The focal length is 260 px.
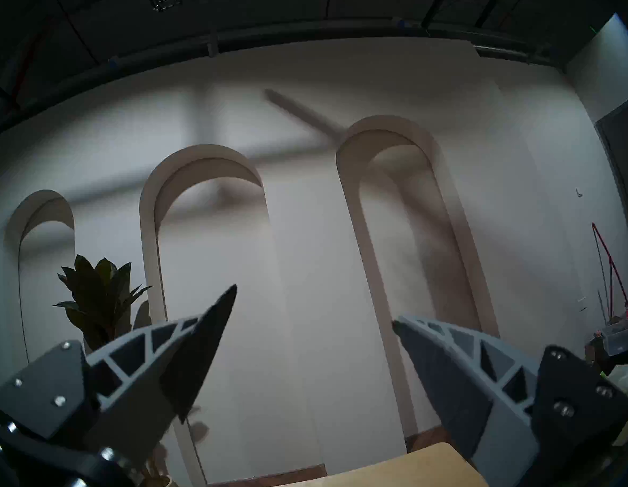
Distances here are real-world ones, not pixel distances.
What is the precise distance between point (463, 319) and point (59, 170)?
3077mm

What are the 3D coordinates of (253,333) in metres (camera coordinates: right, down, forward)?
(-0.384, 0.572, 1.623)

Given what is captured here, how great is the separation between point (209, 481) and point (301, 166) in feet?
7.067

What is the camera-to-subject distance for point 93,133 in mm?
1606

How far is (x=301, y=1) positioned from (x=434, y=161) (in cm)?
302.0

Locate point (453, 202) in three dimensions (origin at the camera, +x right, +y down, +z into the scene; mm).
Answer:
(989, -292, 1786)

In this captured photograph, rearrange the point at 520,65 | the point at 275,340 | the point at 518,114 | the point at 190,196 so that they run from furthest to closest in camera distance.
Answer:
the point at 520,65 > the point at 518,114 > the point at 190,196 > the point at 275,340

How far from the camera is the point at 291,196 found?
5.327 ft

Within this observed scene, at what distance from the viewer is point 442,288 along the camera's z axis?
1.769m

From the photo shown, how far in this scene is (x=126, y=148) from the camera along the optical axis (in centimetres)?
160.1

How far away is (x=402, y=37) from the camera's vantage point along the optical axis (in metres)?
1.992

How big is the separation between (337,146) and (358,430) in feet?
5.784

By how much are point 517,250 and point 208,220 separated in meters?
2.162

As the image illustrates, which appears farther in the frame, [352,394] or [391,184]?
[391,184]

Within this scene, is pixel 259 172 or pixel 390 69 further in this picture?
pixel 390 69

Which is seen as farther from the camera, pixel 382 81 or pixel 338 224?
pixel 382 81

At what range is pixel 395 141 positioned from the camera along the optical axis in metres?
1.974

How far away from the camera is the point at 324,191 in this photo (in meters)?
1.645

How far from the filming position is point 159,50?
1.757 meters

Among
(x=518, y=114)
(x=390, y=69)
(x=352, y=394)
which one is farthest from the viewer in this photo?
(x=518, y=114)

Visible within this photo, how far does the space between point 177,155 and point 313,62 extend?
1228mm

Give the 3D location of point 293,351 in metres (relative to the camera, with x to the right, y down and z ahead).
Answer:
(-0.132, 0.683, 1.618)

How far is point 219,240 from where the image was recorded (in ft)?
5.641
